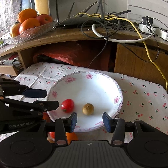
the white cloth at (145,98) depth value - 22.5cm
the white plate at (89,89) distance from viewpoint - 27.0cm
nearest to cam (the spot at pixel (53,26)|the spot at pixel (17,65)) - The spot at pixel (53,26)
depth gap the spot at pixel (140,25) vs the spot at pixel (118,89) - 10.5cm
viewer distance to the wooden desk at (66,37) - 26.0cm
d_depth(the spot at pixel (110,59), the spot at pixel (150,98)) - 21.3cm
viewer distance to the spot at pixel (53,97) - 24.1cm
real distance the spot at pixel (53,26) to the wooden desk at (66,37) - 12.9cm
